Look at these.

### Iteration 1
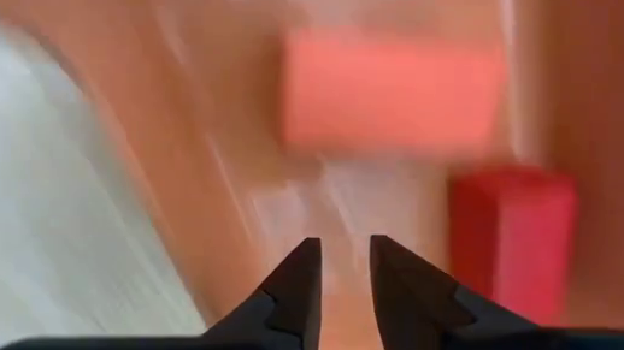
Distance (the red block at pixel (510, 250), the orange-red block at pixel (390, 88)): 7.3 centimetres

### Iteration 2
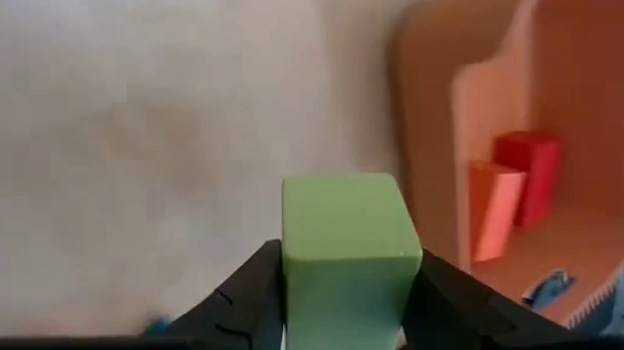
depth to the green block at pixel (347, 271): 8.4 centimetres
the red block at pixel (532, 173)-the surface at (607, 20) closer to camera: The surface at (607, 20)
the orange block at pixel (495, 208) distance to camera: 24.9 centimetres
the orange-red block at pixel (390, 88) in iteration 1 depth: 11.3 centimetres
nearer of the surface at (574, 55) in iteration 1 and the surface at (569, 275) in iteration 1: The surface at (574, 55) in iteration 1
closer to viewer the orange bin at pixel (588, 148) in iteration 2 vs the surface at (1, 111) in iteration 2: The surface at (1, 111) in iteration 2
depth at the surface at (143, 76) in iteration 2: 15.1 centimetres
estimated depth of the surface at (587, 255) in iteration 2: 27.5 centimetres
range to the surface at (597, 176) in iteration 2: 27.1 centimetres
